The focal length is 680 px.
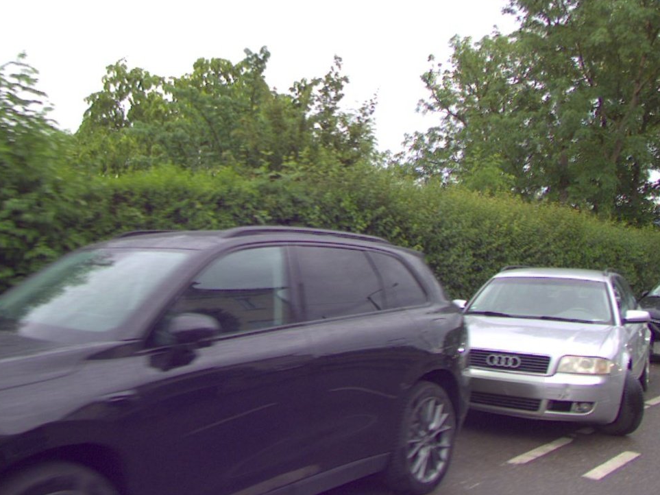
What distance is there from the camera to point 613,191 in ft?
84.4

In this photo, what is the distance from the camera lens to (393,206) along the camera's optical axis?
35.5ft

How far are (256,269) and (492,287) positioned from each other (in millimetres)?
5036

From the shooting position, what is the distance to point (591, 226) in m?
18.6

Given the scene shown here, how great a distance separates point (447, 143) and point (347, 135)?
29.7m

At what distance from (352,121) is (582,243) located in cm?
703

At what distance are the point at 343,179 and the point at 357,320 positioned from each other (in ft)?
23.4

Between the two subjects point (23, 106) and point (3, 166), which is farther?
point (23, 106)

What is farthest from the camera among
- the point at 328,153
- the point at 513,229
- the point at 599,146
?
the point at 599,146

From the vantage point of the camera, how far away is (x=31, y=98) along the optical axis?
21.1 feet

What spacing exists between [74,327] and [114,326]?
23 centimetres

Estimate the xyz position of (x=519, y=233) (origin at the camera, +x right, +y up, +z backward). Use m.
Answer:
(3.58, 0.25, -14.08)

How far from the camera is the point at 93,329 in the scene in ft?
9.59

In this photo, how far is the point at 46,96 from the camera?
20.0 feet

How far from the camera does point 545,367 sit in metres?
6.20

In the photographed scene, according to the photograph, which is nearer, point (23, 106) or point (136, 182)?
point (23, 106)

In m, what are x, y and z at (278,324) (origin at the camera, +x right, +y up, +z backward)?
(-0.28, -0.39, -3.58)

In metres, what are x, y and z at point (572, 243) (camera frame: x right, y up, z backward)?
(5.38, 0.09, -16.64)

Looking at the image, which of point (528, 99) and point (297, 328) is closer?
point (297, 328)

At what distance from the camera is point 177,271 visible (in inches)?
126

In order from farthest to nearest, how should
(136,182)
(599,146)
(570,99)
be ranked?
(599,146)
(570,99)
(136,182)

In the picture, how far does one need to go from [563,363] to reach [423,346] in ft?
7.22

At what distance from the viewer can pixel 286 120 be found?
12.1 m
